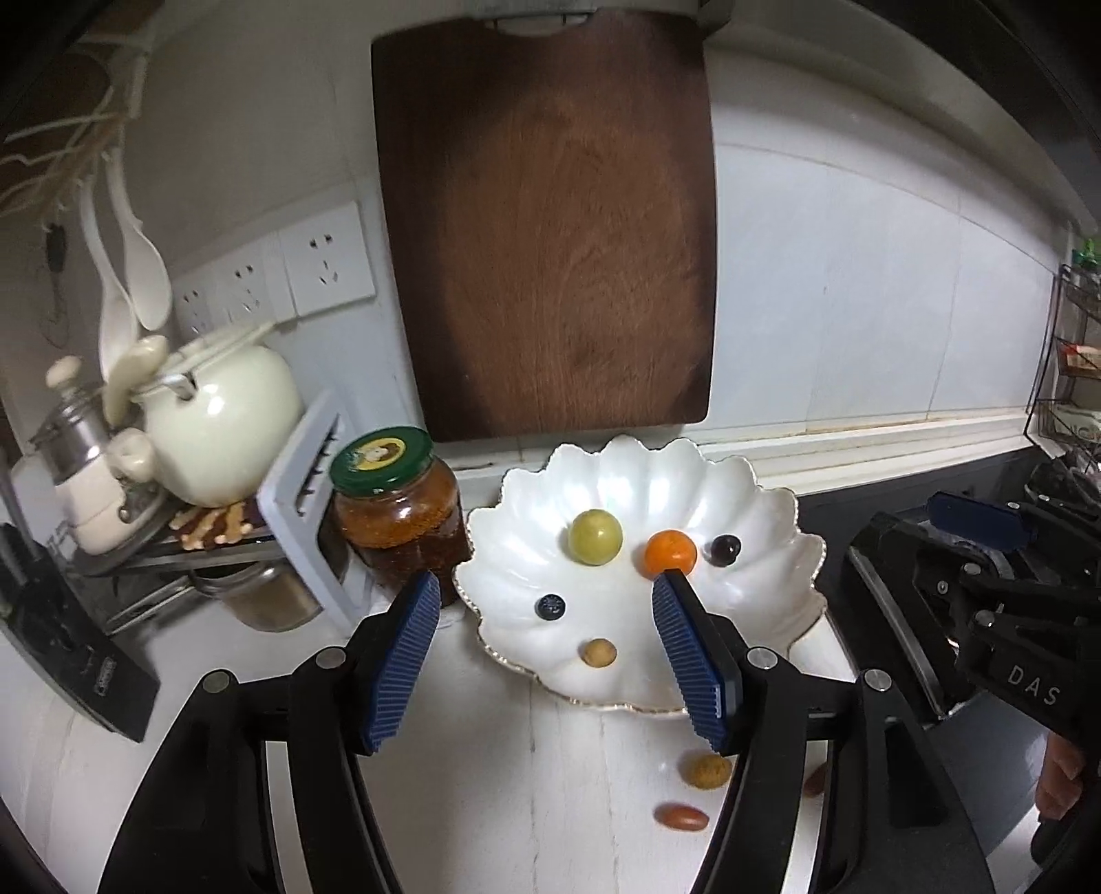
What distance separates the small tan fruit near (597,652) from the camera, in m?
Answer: 0.277
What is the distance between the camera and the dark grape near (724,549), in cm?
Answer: 33.9
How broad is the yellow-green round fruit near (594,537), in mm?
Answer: 50
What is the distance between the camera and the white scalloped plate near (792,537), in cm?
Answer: 30.7
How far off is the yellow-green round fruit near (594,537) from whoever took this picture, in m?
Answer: 0.351
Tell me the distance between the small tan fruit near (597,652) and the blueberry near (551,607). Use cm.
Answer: 5.8
